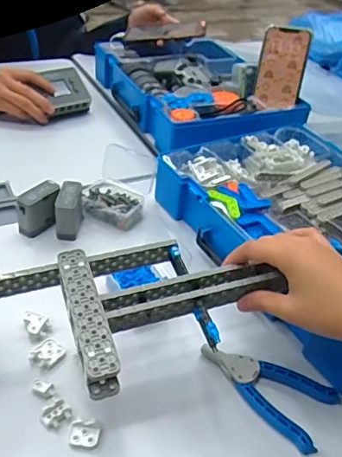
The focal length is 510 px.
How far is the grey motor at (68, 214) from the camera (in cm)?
62.2
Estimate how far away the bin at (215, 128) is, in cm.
91.8
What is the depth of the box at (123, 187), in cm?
67.8
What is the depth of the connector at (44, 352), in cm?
48.3
